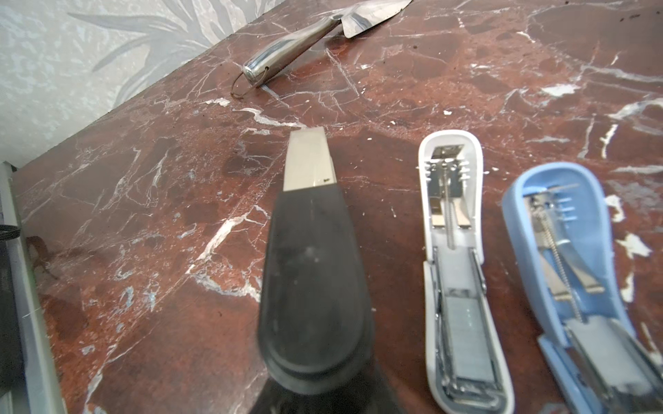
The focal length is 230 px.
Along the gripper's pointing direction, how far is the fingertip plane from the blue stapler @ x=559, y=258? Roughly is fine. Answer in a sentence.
Along where the gripper points, the separation between its tips and the blue stapler @ x=559, y=258 is 0.01 meters.
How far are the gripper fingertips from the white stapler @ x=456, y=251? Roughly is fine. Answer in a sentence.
Right now, the white stapler @ x=456, y=251 is 0.07 meters from the gripper tips.
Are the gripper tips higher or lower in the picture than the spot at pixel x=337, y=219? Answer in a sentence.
The gripper tips are lower in the picture.
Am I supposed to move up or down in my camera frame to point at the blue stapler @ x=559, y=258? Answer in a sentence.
From the wrist cam's viewpoint, getting the tool on the blue stapler @ x=559, y=258 means going up.
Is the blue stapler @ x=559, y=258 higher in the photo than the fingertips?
Yes.
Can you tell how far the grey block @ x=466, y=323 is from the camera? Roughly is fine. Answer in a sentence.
The grey block @ x=466, y=323 lies at roughly 0.09 meters from the camera.
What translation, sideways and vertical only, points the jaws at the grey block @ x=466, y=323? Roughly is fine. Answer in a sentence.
The in-plane displacement between the gripper axis and the grey block @ x=466, y=323 amounts to 0.06 meters right and 0.01 meters up.
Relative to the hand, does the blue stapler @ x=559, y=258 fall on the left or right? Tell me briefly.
Measured against the claw, the blue stapler @ x=559, y=258 lies right.
